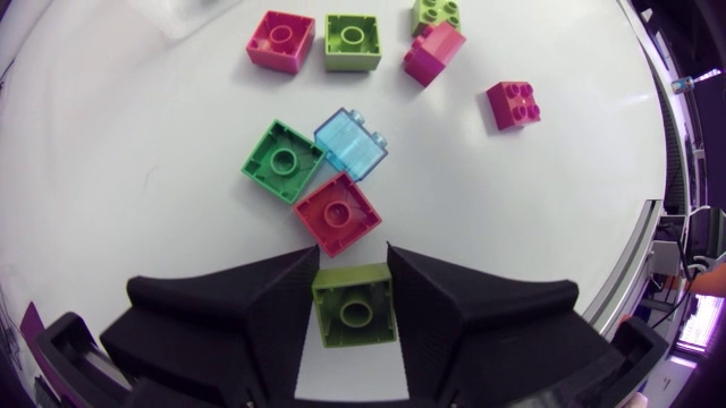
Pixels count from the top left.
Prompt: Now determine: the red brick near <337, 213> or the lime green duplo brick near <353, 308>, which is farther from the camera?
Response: The red brick.

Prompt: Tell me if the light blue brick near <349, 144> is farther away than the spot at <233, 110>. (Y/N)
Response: N.

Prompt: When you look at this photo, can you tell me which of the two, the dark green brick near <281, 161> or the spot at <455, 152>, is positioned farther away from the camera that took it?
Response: The spot at <455, 152>.

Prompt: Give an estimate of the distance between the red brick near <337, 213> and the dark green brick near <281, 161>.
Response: 1.6in.

